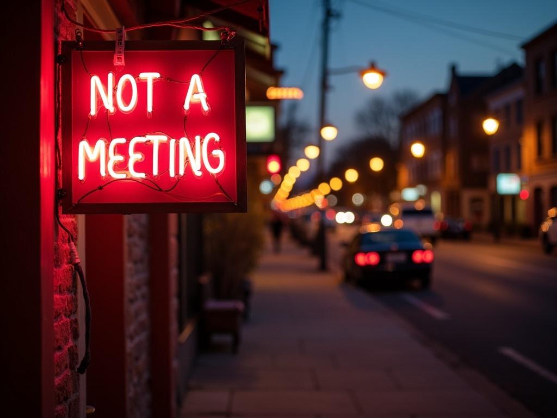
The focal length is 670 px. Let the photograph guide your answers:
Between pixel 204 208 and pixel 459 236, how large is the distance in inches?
1637

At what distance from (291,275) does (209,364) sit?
12590mm

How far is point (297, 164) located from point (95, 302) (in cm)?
4131

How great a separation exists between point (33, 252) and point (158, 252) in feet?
10.6

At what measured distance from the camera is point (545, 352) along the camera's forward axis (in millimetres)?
9445

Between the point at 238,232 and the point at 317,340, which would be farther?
the point at 238,232

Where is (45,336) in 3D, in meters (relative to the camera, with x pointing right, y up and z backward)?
(-0.93, -0.51, -2.69)

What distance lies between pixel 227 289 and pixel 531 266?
13038mm

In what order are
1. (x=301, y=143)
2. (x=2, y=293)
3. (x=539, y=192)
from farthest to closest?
(x=301, y=143) → (x=539, y=192) → (x=2, y=293)

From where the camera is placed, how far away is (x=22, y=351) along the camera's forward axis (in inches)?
103

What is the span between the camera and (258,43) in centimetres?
958

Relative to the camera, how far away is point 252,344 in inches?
392

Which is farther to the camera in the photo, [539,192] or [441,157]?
[441,157]

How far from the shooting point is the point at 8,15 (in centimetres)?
265

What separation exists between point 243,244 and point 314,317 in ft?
6.27

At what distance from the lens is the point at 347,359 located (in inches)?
350

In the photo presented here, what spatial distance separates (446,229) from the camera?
41.5m

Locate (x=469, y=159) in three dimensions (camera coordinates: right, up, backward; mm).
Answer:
(16289, 4194, -57375)

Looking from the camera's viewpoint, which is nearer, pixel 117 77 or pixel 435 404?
pixel 117 77

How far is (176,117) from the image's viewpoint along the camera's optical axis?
345 cm

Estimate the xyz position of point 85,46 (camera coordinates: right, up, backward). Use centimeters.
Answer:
(-95, 80, -331)

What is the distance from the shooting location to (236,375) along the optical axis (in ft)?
26.4

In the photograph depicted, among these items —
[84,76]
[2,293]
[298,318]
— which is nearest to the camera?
[2,293]
